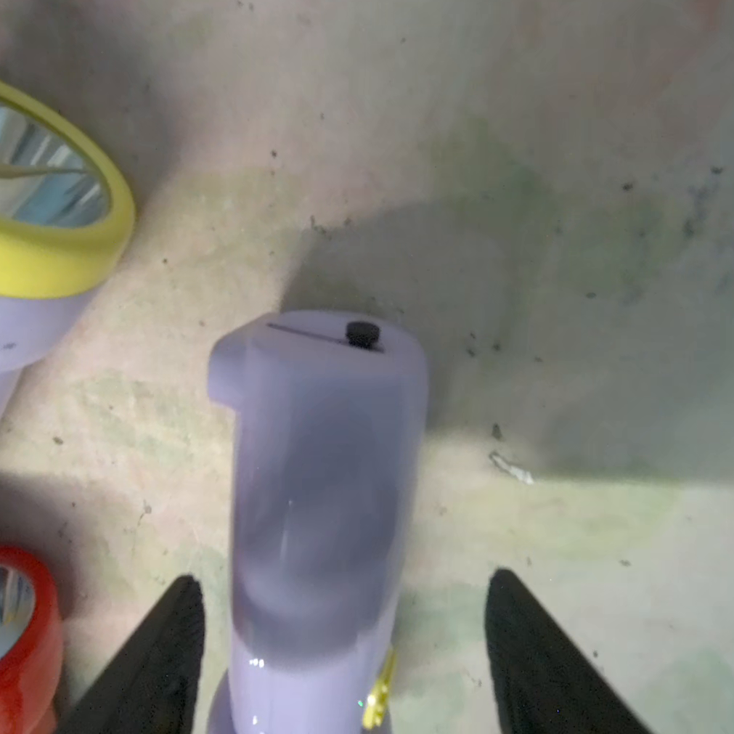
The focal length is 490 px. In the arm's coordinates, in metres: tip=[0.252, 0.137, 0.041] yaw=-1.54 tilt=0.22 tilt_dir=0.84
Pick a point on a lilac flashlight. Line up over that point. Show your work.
Lilac flashlight: at (322, 489)
Spot straight below the gripper: (334, 594)
Offset right in the picture: about -0.001 m
Offset up in the picture: about 0.027 m
Picture right, in the arm's axes = (cos(yaw), sin(yaw)) = (cos(-1.54), sin(-1.54)) = (0.031, -1.000)
Picture up, in the arm's axes = (-sin(yaw), cos(yaw)) = (1.000, 0.031)
Move = offset right * picture right + offset up * picture up = -0.001 * (0.031, -1.000) + 0.027 * (1.000, 0.031) = (0.027, 0.002) m
Target = tip + move = (0.252, 0.137) + (0.027, 0.002) = (0.279, 0.139) m
Distance to move = sqrt(0.027^2 + 0.002^2) = 0.027 m
Lined up already (within 0.02 m)? 0.027 >= 0.02, so no
